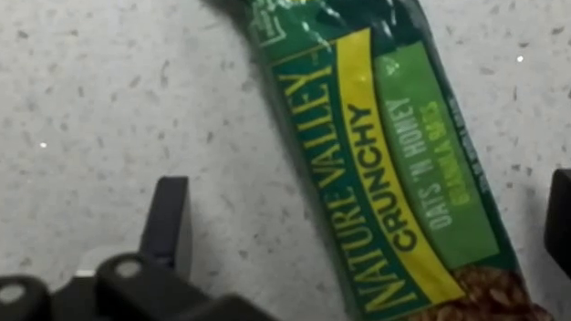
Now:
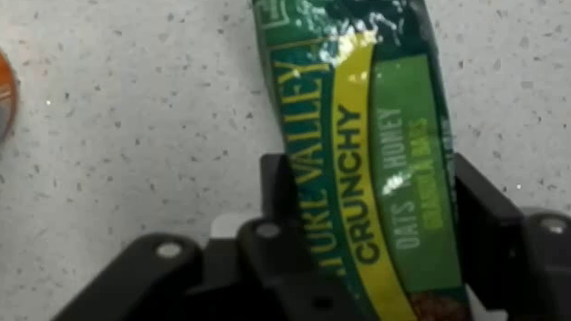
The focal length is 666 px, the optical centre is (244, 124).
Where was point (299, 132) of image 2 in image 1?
moved
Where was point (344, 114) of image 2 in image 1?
moved
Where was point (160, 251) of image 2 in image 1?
on the gripper
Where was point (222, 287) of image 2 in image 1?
on the gripper
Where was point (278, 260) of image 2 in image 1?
on the gripper
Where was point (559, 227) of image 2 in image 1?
on the gripper
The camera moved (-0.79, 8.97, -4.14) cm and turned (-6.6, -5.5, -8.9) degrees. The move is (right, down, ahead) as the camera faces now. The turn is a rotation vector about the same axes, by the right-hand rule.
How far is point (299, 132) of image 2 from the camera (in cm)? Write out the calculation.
Match in image 1: it moved, so can't triangulate
Estimated depth ~ 14.5 cm
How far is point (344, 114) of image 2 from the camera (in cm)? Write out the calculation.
Match in image 1: it moved, so can't triangulate
Estimated depth ~ 14.3 cm
